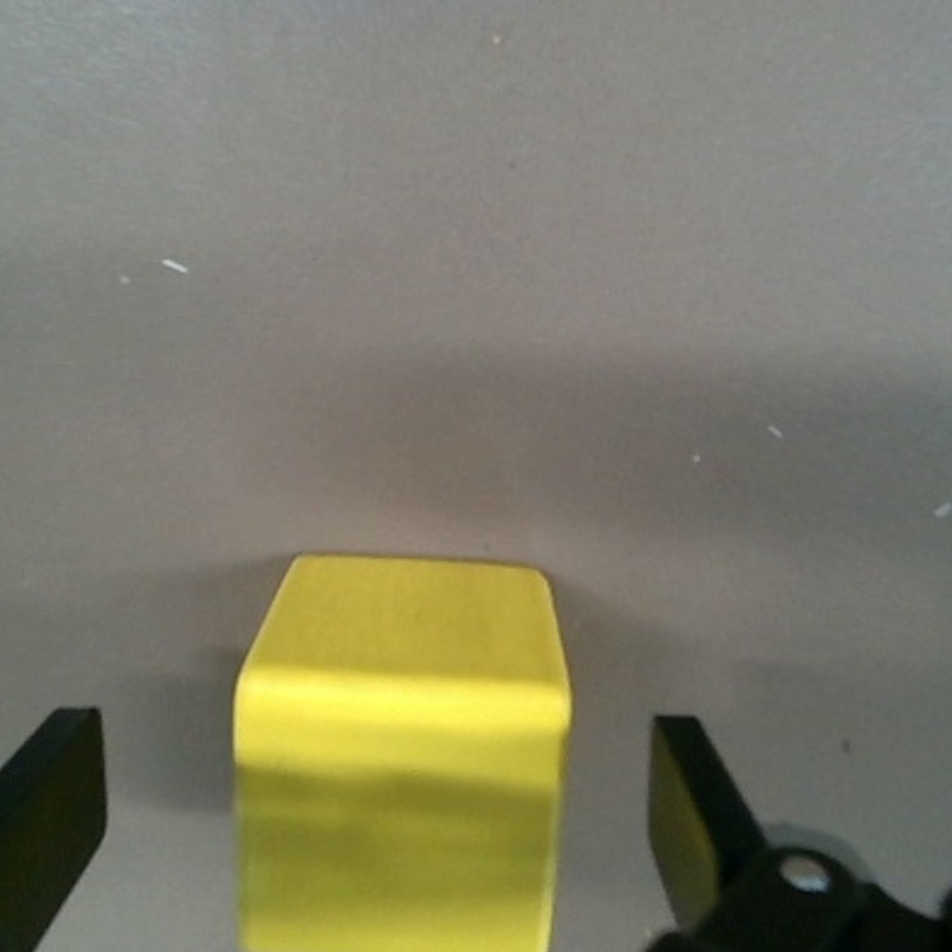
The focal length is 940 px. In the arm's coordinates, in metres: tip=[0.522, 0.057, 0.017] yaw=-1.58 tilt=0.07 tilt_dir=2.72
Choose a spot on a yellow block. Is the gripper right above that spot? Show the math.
Yellow block: at (401, 722)
Spot straight below the gripper: (386, 739)
Offset right in the image ≈ 0.005 m
Offset up in the image ≈ 0.016 m
Image right, in the arm's axes = (cos(yaw), sin(yaw)) = (cos(-1.58), sin(-1.58)) = (-0.009, -1.000)
Image up, in the arm's axes = (-sin(yaw), cos(yaw)) = (1.000, -0.009)
Move = offset right × image right + offset up × image up = 0.005 × (-0.009, -1.000) + 0.016 × (1.000, -0.009) = (0.016, -0.005) m
New position = tip + move = (0.522, 0.057) + (0.016, -0.005) = (0.538, 0.052) m
Distance to move = √(0.016² + (-0.005)²) = 0.017 m
Lined up (within 0.02 m)? 0.017 < 0.02, so yes
